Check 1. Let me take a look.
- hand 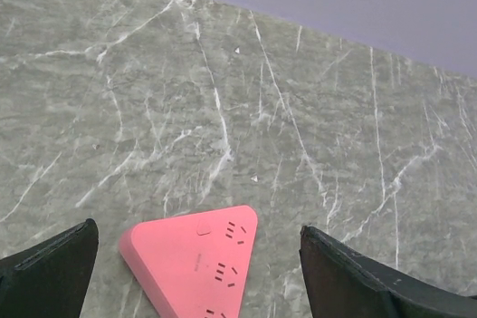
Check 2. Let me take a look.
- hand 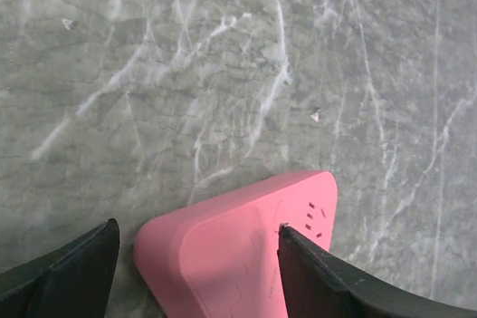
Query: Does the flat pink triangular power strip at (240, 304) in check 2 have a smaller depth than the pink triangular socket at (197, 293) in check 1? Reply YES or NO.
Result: YES.
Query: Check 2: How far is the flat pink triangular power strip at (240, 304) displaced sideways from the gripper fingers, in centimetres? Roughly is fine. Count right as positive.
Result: 2
